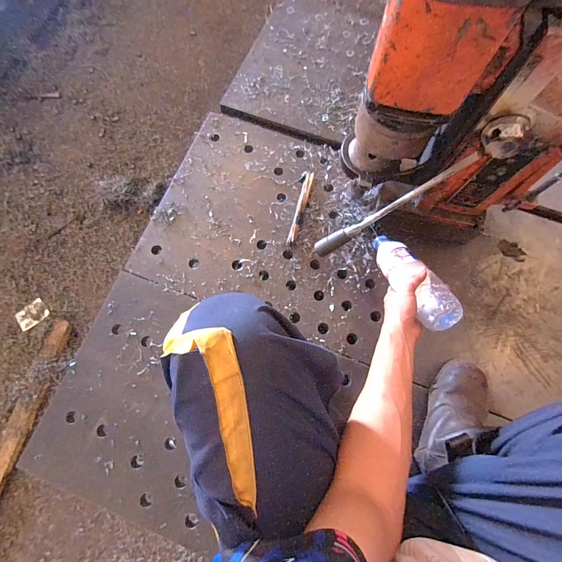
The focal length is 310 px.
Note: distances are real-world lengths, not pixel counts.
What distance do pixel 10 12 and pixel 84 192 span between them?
1.102 metres

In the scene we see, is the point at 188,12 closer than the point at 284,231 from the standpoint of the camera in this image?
No

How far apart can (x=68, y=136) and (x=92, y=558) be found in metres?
1.903

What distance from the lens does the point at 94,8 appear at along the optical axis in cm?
177.7

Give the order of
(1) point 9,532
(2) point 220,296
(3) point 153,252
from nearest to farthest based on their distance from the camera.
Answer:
(2) point 220,296 → (3) point 153,252 → (1) point 9,532

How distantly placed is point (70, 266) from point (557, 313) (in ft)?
5.923

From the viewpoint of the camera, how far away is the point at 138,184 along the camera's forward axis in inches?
60.88

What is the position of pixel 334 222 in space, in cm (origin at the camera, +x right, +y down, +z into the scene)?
(13.2, -14.6, 77.9)

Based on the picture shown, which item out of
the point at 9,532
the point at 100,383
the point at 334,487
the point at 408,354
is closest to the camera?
the point at 334,487

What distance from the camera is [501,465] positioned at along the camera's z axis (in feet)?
1.226

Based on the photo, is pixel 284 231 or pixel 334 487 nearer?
pixel 334 487

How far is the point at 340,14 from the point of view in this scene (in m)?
0.941

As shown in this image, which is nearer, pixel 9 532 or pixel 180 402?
pixel 180 402

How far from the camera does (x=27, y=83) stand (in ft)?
5.490

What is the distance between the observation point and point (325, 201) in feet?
2.603

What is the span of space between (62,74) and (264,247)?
1792mm

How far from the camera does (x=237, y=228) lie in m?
0.776

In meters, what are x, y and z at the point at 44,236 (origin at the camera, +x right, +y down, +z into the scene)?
(-1.137, -0.214, 1.511)

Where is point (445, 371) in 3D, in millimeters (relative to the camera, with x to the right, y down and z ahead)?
(342, 188, 651)

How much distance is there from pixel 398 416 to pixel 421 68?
43.4 cm

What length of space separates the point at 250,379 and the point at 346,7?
3.843 ft

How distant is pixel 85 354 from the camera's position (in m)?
0.695

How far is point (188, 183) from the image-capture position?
0.807 m
